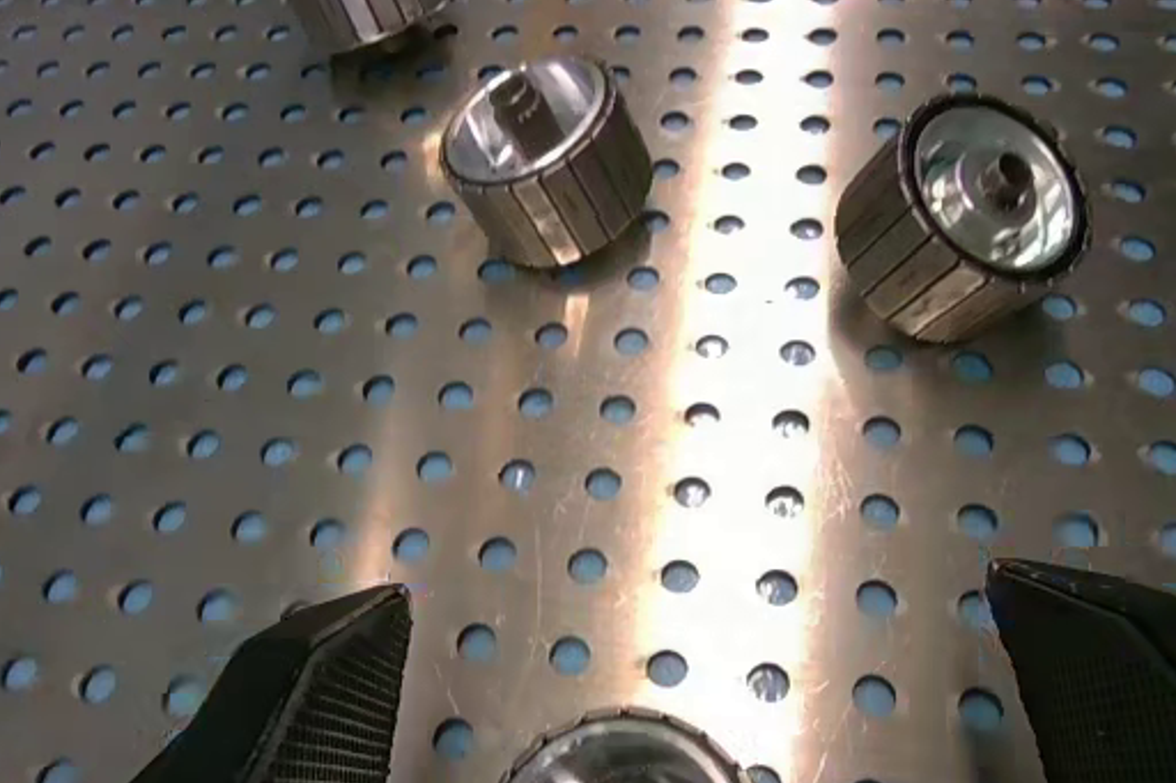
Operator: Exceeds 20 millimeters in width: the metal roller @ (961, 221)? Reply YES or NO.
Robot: YES
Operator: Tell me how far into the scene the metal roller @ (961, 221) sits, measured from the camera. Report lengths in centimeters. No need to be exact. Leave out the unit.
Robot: 15
